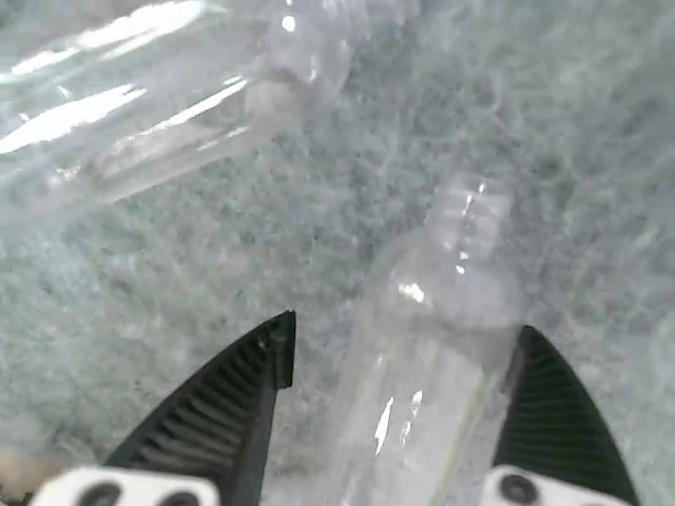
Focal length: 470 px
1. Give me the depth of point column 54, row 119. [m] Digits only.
0.14
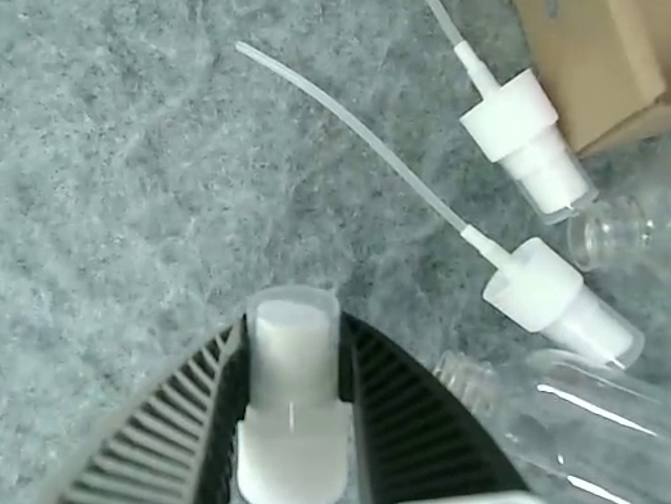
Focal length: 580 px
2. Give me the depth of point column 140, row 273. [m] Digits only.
0.18
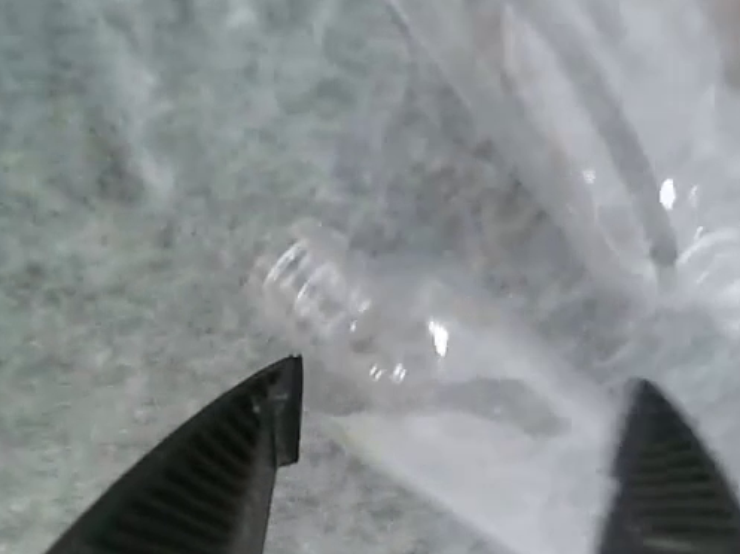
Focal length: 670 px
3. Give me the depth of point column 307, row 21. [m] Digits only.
0.12
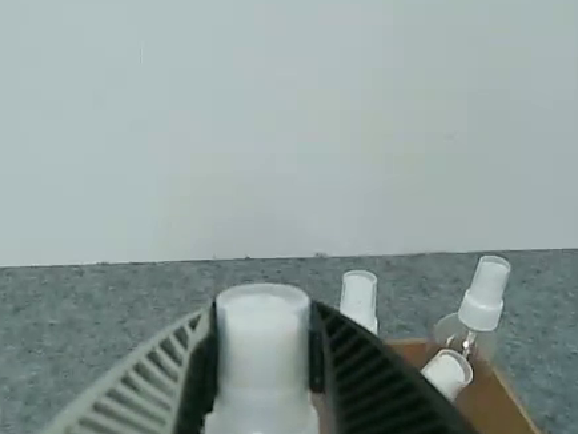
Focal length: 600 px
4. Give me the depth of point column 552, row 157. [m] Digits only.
0.54
